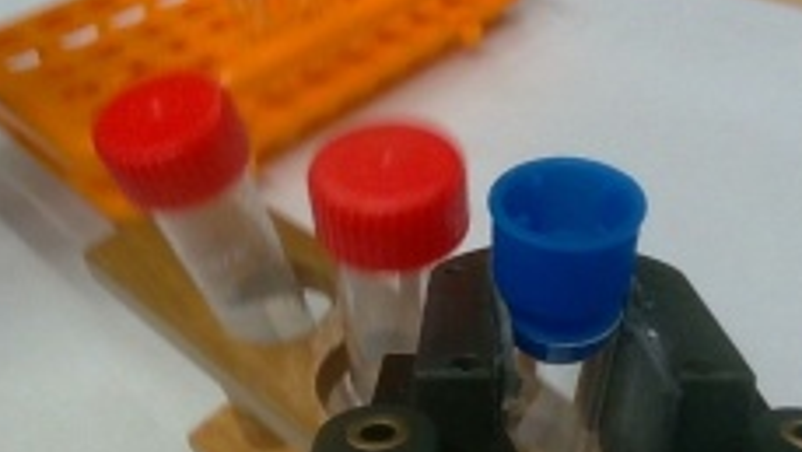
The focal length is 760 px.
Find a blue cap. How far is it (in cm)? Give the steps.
Pixel: (565, 204)
Edge pixels: (567, 159), (567, 362)
Apparent size = 362 − 159 = 203 px
Real size ≈ 2.1 cm
Depth = focal length × real size / apparent size = 760 × 2.1 / 203 = 7.9 cm
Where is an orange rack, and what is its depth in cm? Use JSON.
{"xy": [152, 22], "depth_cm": 33.1}
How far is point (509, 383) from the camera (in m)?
0.08
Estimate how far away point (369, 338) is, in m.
0.09
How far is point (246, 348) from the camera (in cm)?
13.9
